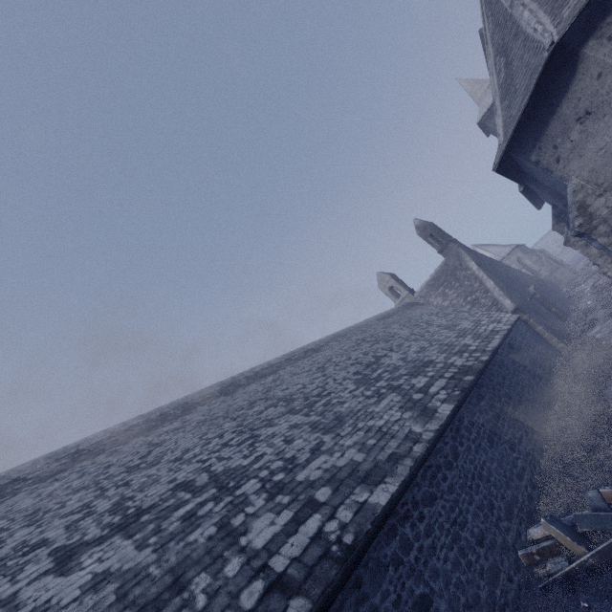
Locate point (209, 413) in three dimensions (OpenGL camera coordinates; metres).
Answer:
(-3.31, -3.70, -10.53)

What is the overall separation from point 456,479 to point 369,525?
2.78 meters

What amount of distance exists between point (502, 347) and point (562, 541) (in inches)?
345

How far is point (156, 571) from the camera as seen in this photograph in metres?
4.50

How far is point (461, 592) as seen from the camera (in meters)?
4.78

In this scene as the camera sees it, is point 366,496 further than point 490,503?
No

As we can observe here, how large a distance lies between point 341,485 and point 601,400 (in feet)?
27.5

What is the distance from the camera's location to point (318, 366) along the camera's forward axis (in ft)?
44.4

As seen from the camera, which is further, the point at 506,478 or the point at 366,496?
the point at 506,478

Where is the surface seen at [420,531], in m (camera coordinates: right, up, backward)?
(1.95, -3.83, -5.21)

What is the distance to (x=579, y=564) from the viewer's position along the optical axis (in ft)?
15.4

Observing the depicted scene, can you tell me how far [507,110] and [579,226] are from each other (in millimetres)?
4237

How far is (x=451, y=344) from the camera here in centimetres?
1315

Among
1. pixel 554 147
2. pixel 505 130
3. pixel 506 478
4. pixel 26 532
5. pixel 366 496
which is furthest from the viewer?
pixel 505 130

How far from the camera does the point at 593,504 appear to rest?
5.34m

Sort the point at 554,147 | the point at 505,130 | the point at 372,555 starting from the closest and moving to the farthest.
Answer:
1. the point at 372,555
2. the point at 554,147
3. the point at 505,130

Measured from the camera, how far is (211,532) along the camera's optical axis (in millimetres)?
5066

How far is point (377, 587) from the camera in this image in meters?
4.31

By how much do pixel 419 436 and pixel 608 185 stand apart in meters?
8.91

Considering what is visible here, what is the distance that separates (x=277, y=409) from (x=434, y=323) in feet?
37.8

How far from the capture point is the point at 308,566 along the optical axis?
4.21 metres

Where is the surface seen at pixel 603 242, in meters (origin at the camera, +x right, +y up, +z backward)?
(8.49, 1.81, -8.73)

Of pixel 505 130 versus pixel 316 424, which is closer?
pixel 316 424
